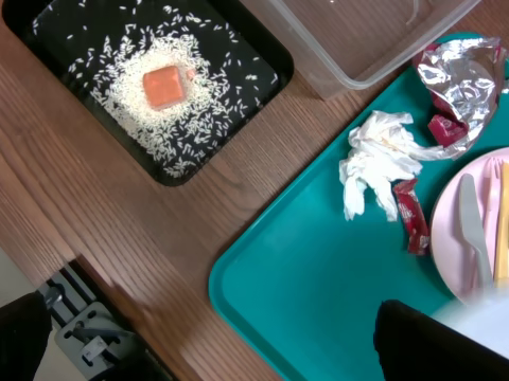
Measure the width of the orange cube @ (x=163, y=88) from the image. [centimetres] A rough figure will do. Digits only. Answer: 4
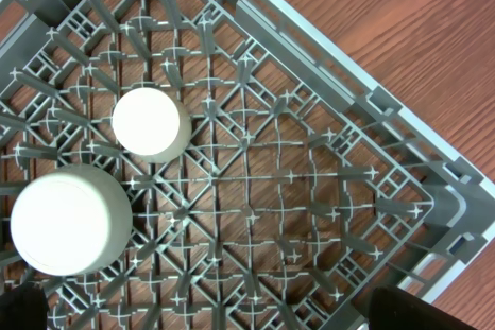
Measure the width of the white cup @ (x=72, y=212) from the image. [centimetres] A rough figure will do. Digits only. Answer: 12
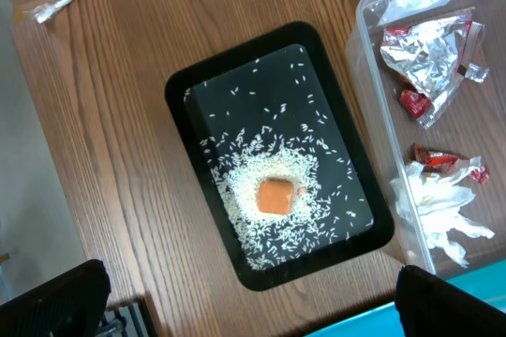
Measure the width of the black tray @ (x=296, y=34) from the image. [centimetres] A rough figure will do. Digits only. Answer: 20
